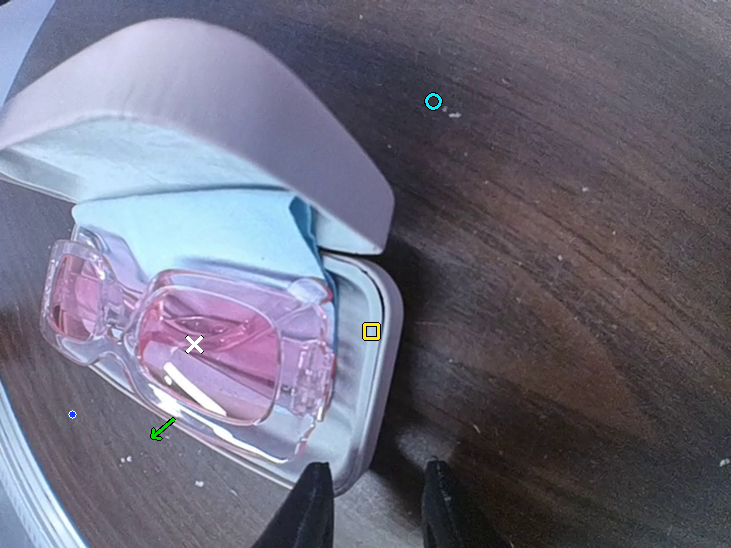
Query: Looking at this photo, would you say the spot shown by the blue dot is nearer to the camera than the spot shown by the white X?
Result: no
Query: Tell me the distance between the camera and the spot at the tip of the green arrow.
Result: It's about 14.0 centimeters away.
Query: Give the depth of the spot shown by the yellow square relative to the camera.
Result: 9.4 centimeters or so.
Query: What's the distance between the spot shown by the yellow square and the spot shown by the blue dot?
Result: Just about 20.2 centimeters.
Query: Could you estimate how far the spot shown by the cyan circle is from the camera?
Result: Its depth is about 10.7 centimeters.
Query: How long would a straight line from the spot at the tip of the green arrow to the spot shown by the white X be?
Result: About 7.4 centimeters apart.
